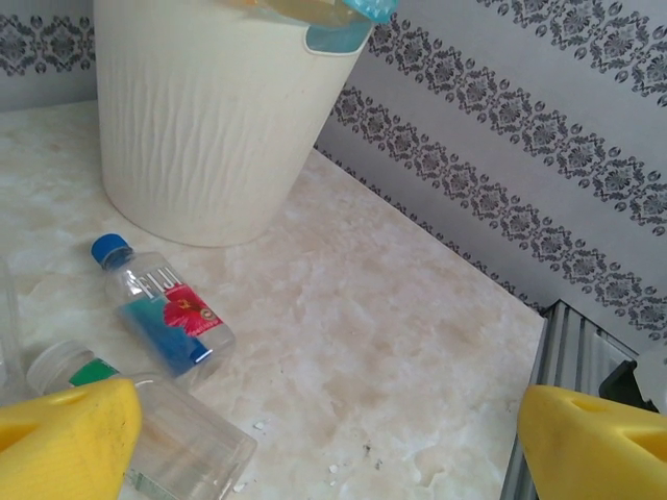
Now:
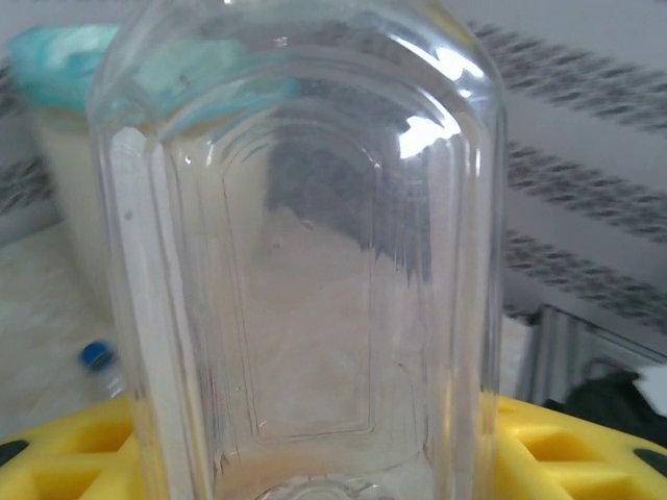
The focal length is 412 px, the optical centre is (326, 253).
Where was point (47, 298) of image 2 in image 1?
[54, 179]
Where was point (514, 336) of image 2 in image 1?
[530, 325]
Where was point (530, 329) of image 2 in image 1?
[544, 321]
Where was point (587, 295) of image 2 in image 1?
[606, 299]
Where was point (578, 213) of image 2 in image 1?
[624, 214]
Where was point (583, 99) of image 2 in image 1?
out of view
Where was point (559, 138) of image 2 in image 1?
[630, 131]
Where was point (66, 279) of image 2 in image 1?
[76, 164]
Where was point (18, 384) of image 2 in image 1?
[15, 264]
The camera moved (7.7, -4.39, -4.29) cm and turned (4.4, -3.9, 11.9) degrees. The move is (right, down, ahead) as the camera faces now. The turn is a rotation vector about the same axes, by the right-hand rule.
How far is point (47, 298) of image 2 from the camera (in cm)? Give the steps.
Match in image 1: (54, 179)
Lens distortion: small
With the camera's turn undone = (54, 179) rotated by (-4.4, 3.9, -11.9) degrees = (88, 265)
Shift in x = 88 - 47 = 41 px
Pixels from centre = 88 - 326 = -238 px
Depth = (focal length * move right - pixels from centre * move ahead) / shift = (412 * 7.7 - (-238) * (-4.29)) / 41 = (3172.4 - 1021.02) / 41 = 2151.38 / 41 = 52.5 cm
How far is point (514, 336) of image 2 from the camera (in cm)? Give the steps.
Match in image 1: (530, 325)
Lens distortion: small
With the camera's turn undone = (530, 325) rotated by (-4.4, 3.9, -11.9) degrees = (584, 312)
Shift in x = 584 - 514 = 70 px
Pixels from centre = 584 - 326 = 258 px
Depth = (focal length * move right - pixels from centre * move ahead) / shift = (412 * 7.7 - 258 * (-4.29)) / 70 = (3172.4 - (-1106.82)) / 70 = 4279.22 / 70 = 61.1 cm
